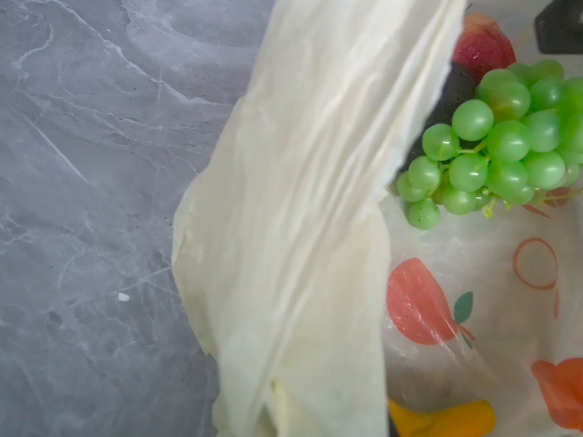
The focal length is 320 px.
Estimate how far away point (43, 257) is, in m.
0.167
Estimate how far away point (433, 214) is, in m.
0.193
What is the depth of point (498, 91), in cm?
15.7
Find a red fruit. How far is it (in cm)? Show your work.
Location: (417, 301)
Edge pixels: (391, 318), (443, 292)
Span in pixels = sqrt((443 - 391)**2 + (318 - 292)**2) = 58 px
Actual span ~ 3.5 cm
Distance from the camera = focal length * actual span / span in pixels = 320 * 3.5 / 58 = 19.3 cm
